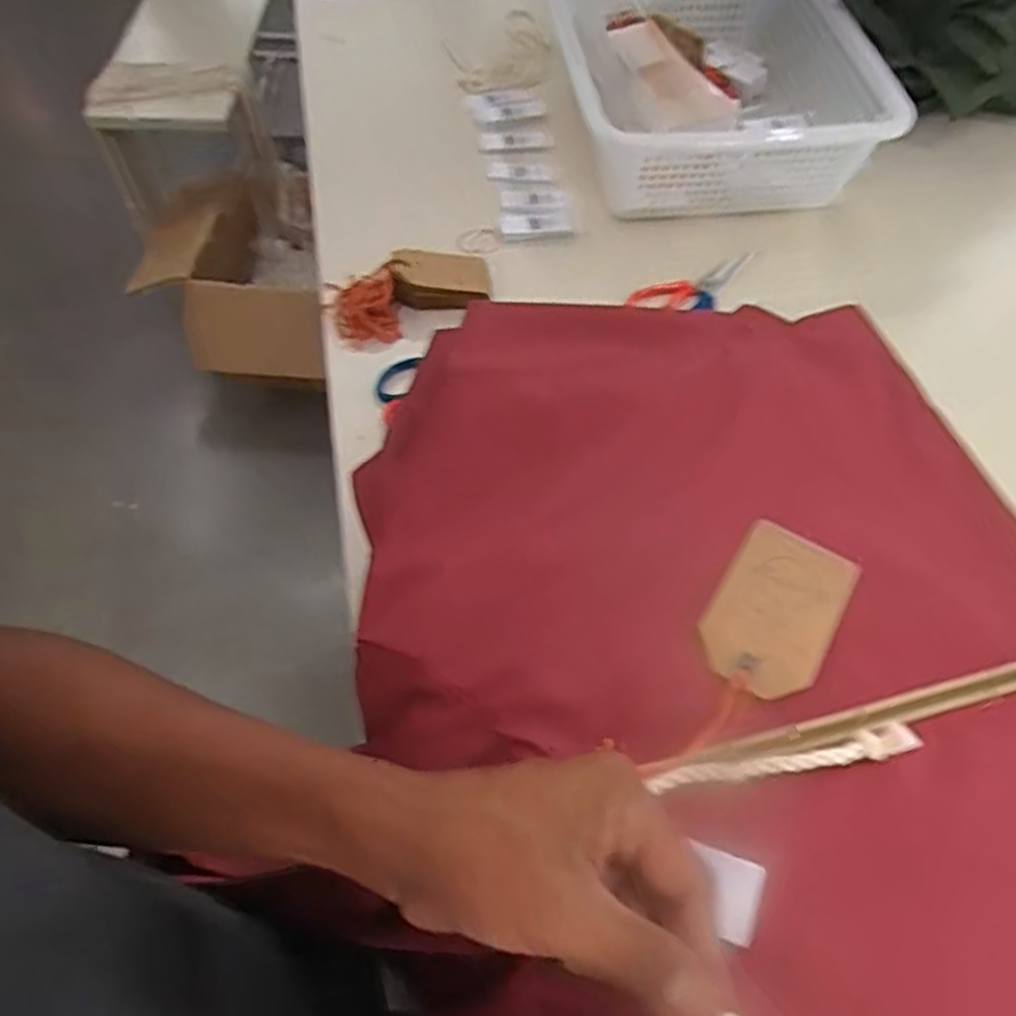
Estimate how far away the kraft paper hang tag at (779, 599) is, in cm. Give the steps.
Opposite edges: (815, 543), (743, 689)
Physical size ~ 8.5 cm
Apparent size = sqrt((815 - 743)**2 + (689 - 543)**2) = 163 px
Focal length ~ 780 px
Depth = focal length * physical size / apparent size = 780 * 8.5 / 163 = 40.7 cm
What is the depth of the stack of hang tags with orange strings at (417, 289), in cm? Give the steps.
Opposite edges: (334, 326), (482, 256)
Physical size ~ 17.8 cm
Apparent size = sqrt((482 - 334)**2 + (326 - 256)**2) = 164 px
Depth = focal length * physical size / apparent size = 780 * 17.8 / 164 = 84.7 cm
